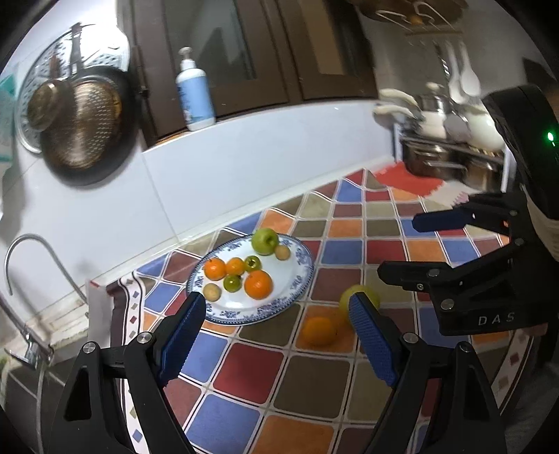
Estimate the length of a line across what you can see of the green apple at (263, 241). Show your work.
Real span ~ 4.7 cm
Edge pixels: (252, 235), (275, 247)
Apparent span = sqrt((275 - 252)**2 + (247 - 235)**2) = 26 px
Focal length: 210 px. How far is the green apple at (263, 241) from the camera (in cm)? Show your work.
Depth = focal length * real span / apparent span = 210 * 4.7 / 26 = 38.0 cm
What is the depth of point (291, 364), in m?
0.210
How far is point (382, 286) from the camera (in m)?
0.273
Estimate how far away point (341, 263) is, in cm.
33.1
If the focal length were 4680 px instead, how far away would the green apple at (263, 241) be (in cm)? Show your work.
Depth = focal length * real span / apparent span = 4680 * 4.7 / 26 = 846.0 cm
